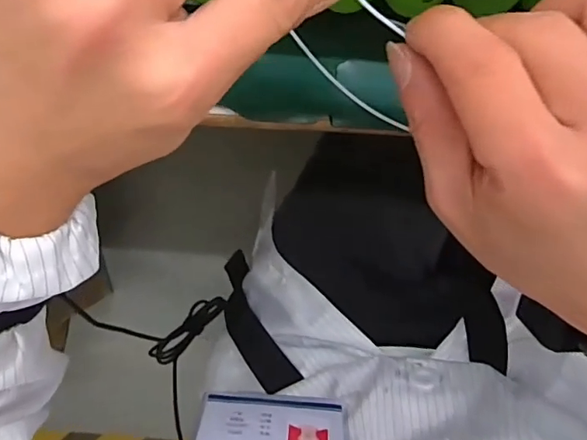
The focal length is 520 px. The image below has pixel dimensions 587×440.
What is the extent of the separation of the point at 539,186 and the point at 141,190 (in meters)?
0.951

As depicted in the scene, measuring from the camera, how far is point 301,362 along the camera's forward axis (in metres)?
0.410

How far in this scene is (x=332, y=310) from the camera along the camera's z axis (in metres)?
0.415

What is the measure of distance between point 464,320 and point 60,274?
328 mm

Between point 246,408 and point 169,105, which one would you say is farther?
point 246,408

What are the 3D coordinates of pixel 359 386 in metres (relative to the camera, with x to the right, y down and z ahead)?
(0.047, 0.121, 0.374)

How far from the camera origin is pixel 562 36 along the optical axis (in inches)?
6.32

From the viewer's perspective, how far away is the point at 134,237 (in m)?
1.024

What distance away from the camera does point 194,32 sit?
5.34 inches

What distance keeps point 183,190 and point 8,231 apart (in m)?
0.913

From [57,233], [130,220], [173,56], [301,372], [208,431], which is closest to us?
[173,56]

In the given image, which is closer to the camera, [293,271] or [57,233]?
[57,233]

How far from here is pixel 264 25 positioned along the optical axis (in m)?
0.147

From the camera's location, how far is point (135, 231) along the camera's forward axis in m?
1.025

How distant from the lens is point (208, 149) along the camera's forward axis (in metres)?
1.097

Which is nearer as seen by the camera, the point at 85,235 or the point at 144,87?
the point at 144,87

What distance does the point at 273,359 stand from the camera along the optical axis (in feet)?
1.386

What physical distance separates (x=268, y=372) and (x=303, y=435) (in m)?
0.099

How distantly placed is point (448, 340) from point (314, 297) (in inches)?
4.37

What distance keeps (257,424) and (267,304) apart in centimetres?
13.4

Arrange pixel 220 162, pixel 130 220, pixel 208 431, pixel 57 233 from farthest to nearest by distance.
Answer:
pixel 220 162 > pixel 130 220 > pixel 208 431 > pixel 57 233

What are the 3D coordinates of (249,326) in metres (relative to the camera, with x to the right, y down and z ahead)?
(-0.040, 0.094, 0.452)

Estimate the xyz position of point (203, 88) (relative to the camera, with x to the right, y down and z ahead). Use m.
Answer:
(-0.024, -0.035, 0.136)
